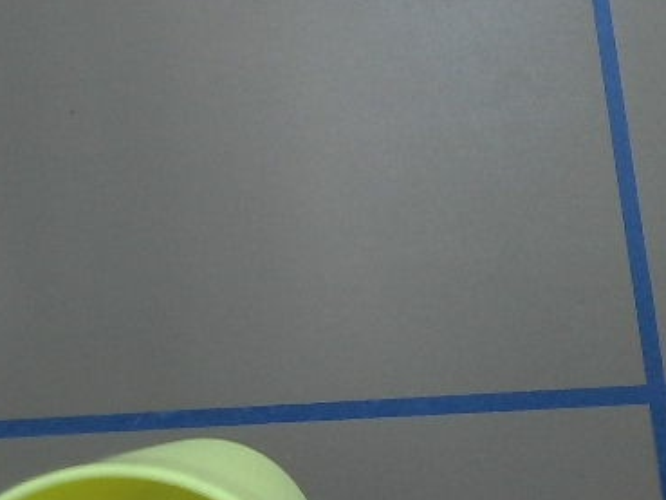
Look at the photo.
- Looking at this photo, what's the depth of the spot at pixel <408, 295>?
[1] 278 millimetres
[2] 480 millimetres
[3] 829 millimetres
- 2
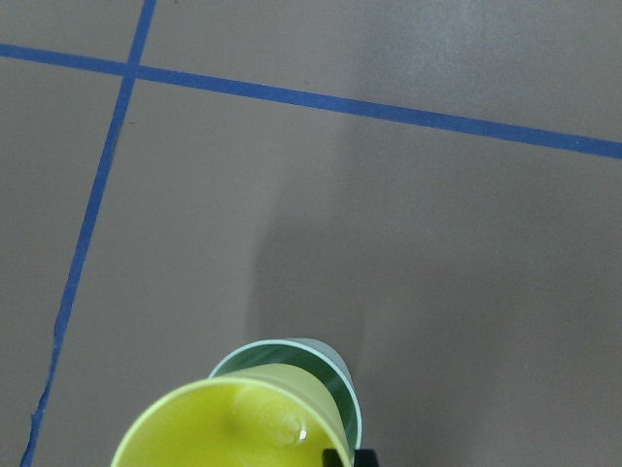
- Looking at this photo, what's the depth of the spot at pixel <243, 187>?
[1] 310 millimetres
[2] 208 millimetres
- 1
